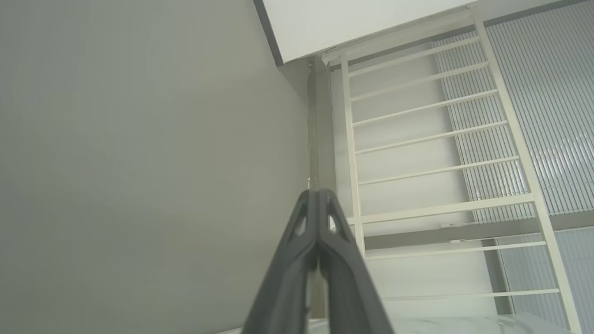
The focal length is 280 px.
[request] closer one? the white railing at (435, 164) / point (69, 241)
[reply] Point (69, 241)
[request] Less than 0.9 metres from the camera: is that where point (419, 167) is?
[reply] No
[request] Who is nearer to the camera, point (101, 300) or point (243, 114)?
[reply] Point (101, 300)
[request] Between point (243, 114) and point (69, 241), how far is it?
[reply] 0.623 metres
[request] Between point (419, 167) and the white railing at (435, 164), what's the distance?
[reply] 0.065 metres
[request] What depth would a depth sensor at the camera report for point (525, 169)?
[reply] 0.931 metres
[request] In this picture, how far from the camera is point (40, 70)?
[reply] 0.502 metres
